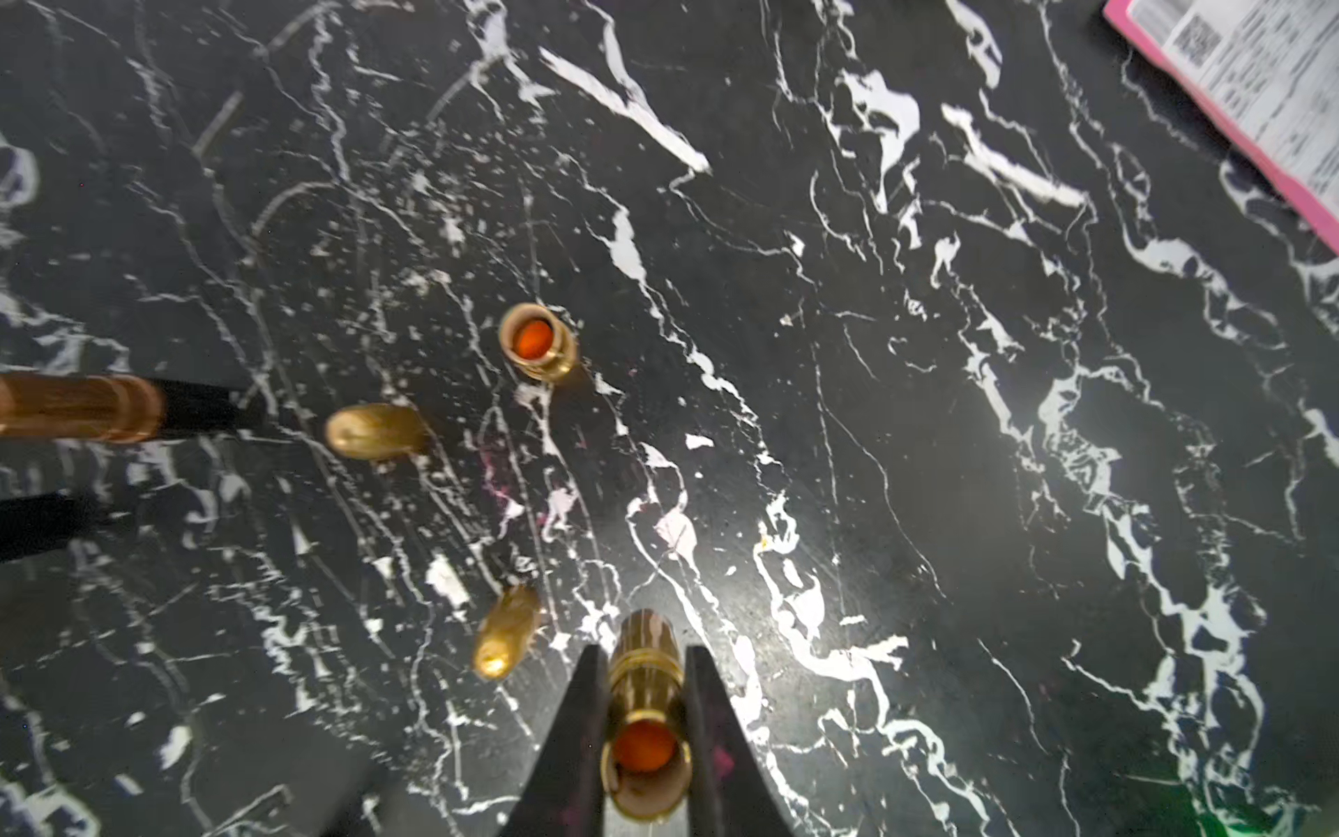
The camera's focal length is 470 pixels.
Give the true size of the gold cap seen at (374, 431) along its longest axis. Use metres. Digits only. 0.035
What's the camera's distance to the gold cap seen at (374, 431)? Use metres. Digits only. 0.152
